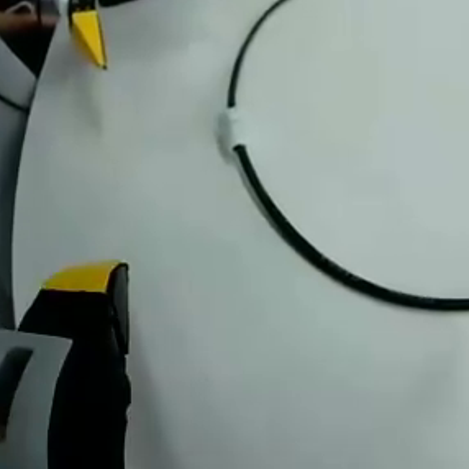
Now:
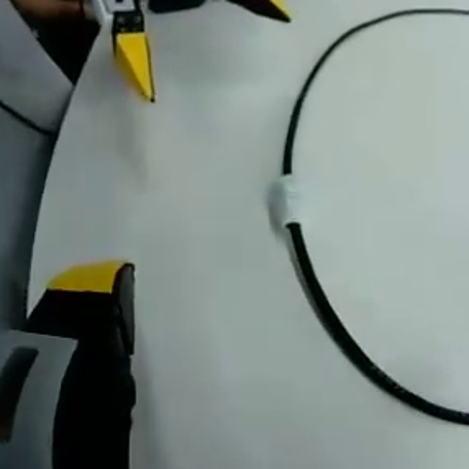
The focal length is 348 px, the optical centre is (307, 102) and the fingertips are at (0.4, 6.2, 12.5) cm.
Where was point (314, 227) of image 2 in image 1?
[258, 149]
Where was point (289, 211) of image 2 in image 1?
[235, 136]
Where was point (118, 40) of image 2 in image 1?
[74, 18]
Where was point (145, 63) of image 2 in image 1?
[97, 36]
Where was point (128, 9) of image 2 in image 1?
out of view
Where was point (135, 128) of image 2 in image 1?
[93, 94]
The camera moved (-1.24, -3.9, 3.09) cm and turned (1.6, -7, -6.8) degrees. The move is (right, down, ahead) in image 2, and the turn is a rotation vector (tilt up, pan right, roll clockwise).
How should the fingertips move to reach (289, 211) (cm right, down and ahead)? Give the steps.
Match in image 1: (235, 136)
Lens distortion: small
Without the rotation = (235, 136) rotated by (-1.6, 7, 6.8) degrees = (274, 139)
Disparity in y = 139 - 211 = -72 px
Pixels from centre = 139 - 102 = 37 px
Depth = (focal length × move down - pixels from centre × move ahead) / disparity = (348 × (-3.9) - 37 × 3.09) / (-72) = (-1357.2 - 114.33) / (-72) = -1471.53 / (-72) = 20.4 cm
Right of the camera ≈ -1.1 cm
Down from the camera ≈ 6.6 cm
Offset = (right, down, depth) - fingertips = (-1.1, 6.6, 20.4) - (0.4, 6.2, 12.5) = (-1.5, 0.4, 7.9) cm
Is that point where the fingertips would close? no
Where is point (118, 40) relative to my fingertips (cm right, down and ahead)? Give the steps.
Match in image 1: (74, 18)
Lens distortion: too large to triangulate
Depth ≈ 21.9 cm
Right of the camera ≈ -13.4 cm
Down from the camera ≈ -4.4 cm
Offset = (right, down, depth) - fingertips = (-13.4, -4.4, 21.9) - (0.4, 6.2, 12.5) = (-13.8, -10.6, 9.4) cm
Is that point where the fingertips would close? no
